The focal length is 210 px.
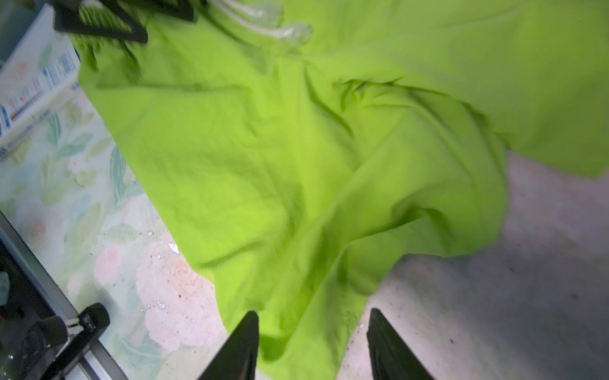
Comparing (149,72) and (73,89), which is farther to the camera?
(73,89)

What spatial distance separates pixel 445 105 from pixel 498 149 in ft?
0.172

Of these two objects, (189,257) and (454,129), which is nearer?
(454,129)

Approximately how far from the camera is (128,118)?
0.236 metres

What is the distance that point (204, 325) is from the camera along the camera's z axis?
0.673 ft

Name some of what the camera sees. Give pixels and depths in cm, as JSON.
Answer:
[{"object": "leg hem", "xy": [306, 328], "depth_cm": 14.3}]

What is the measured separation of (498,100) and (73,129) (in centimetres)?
46.6

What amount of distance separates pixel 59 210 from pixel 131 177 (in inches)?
4.18

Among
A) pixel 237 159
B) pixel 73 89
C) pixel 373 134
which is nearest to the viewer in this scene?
pixel 373 134

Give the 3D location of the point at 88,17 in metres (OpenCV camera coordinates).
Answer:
(-0.228, -0.173, 0.222)

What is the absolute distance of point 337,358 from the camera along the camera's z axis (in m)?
0.153

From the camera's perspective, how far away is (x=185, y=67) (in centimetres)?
24.2

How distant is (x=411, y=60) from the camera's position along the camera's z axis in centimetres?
17.0

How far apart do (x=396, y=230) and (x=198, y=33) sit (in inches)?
11.00

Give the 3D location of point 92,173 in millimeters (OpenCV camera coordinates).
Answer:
(-264, -27, 260)

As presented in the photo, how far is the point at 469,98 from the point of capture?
0.171 m

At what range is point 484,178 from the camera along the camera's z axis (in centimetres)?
16.0

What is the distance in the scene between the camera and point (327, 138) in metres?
0.185
